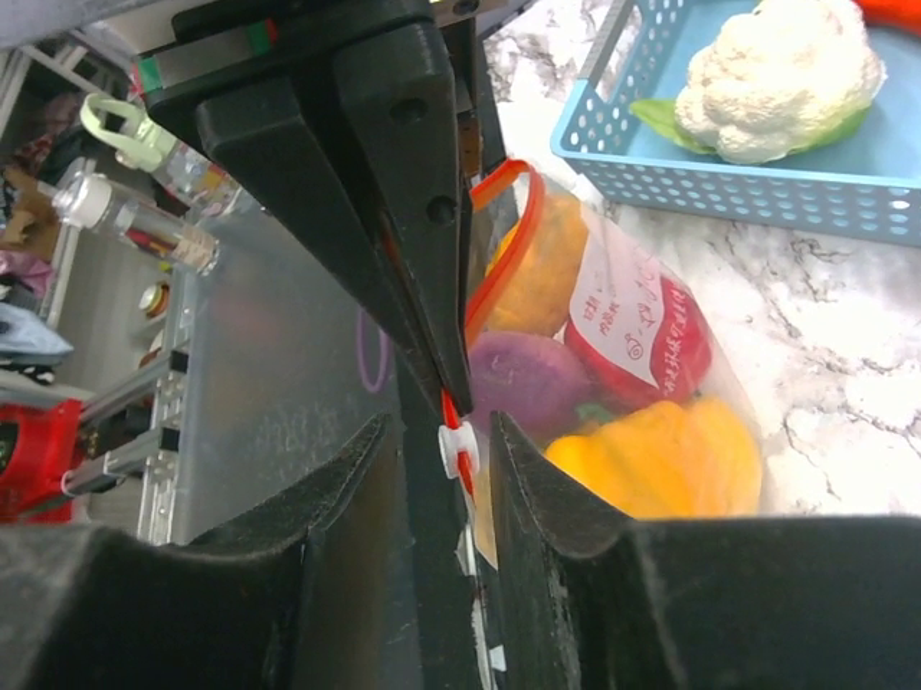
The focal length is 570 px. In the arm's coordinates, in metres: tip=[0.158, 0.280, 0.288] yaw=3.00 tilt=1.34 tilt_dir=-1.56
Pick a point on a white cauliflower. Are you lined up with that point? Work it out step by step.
White cauliflower: pixel (787, 68)
Spot straight below the gripper: (695, 525)
Offset right in the image ≈ 0.116 m
Offset up in the image ≈ 0.247 m
Image right, in the arm's axes = (cos(yaw), sin(yaw)) = (cos(3.00), sin(3.00)) = (-0.990, 0.141)
Image up, in the arm's axes = (-sin(yaw), cos(yaw)) = (-0.141, -0.990)
Move = offset right × image right + offset up × image up = 0.116 × (-0.990, 0.141) + 0.247 × (-0.141, -0.990) = (-0.150, -0.228) m
Goal = tip + move = (0.158, 0.280) + (-0.150, -0.228) = (0.008, 0.052) m
Distance to move = √((-0.150)² + (-0.228)²) = 0.273 m
Lined up (within 0.02 m)? 0.273 ≥ 0.02, so no
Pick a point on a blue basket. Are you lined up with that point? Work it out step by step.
Blue basket: pixel (855, 187)
Spot straight below the gripper: (695, 525)
Offset right in the image ≈ 0.127 m
Offset up in the image ≈ 0.157 m
Image right, in the arm's axes = (cos(yaw), sin(yaw)) = (cos(3.00), sin(3.00)) = (-0.990, 0.141)
Image up, in the arm's axes = (-sin(yaw), cos(yaw)) = (-0.141, -0.990)
Move = offset right × image right + offset up × image up = 0.127 × (-0.990, 0.141) + 0.157 × (-0.141, -0.990) = (-0.148, -0.138) m
Goal = tip + move = (0.158, 0.280) + (-0.148, -0.138) = (0.010, 0.142) m
Distance to move = √((-0.148)² + (-0.138)²) = 0.202 m
Lined up (within 0.02 m)? 0.202 ≥ 0.02, so no
